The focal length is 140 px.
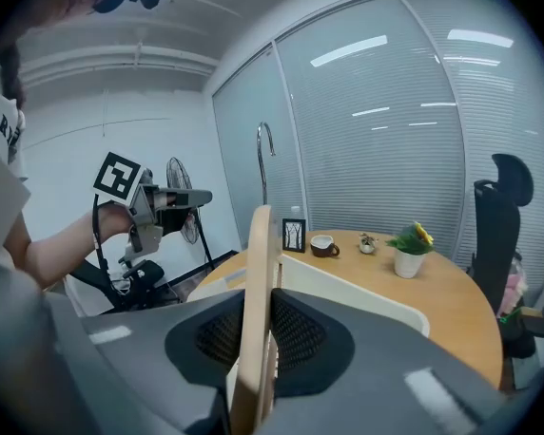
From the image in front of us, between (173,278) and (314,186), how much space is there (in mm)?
1880

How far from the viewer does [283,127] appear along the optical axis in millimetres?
1050

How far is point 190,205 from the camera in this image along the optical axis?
207mm

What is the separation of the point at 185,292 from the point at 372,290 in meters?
1.771

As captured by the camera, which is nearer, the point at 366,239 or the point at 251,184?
the point at 366,239

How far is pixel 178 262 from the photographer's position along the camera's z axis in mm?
1519

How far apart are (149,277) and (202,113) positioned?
6.606 ft

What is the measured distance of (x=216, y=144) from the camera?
5.520ft

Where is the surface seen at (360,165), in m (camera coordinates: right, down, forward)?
(0.547, -0.319, 0.784)

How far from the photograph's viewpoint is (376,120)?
634 mm

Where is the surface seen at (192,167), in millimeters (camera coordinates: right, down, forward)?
(-956, -610, 1556)

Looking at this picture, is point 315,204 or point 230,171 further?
point 230,171

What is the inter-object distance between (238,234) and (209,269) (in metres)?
0.621

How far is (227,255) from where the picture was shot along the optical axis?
1.930 m

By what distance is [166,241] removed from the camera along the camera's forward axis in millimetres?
1424

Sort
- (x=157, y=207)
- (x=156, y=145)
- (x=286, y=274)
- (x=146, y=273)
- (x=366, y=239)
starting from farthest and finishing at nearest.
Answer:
(x=156, y=145), (x=146, y=273), (x=366, y=239), (x=286, y=274), (x=157, y=207)

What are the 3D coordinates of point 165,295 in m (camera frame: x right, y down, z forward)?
(-1.216, 0.905, 1.293)

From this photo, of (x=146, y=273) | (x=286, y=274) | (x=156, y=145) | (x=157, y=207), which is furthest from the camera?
(x=156, y=145)

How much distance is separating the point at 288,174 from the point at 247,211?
28.53 inches

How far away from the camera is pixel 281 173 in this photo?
120.2 centimetres

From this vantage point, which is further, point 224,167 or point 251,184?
point 224,167

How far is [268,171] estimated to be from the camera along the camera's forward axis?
1293mm

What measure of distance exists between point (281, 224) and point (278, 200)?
232 millimetres
